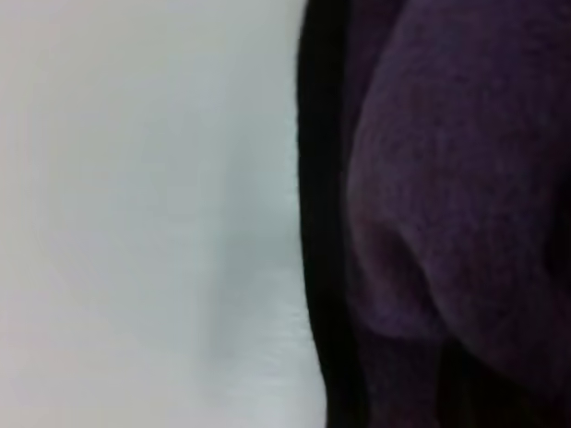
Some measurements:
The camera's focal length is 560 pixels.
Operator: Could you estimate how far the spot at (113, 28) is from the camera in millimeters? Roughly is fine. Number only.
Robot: 124
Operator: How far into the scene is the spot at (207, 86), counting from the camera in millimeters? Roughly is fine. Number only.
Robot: 125
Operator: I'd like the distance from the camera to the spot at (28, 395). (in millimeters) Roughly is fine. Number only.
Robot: 155
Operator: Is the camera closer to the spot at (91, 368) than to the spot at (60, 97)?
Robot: No.
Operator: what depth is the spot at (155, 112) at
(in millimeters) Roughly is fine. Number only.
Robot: 128
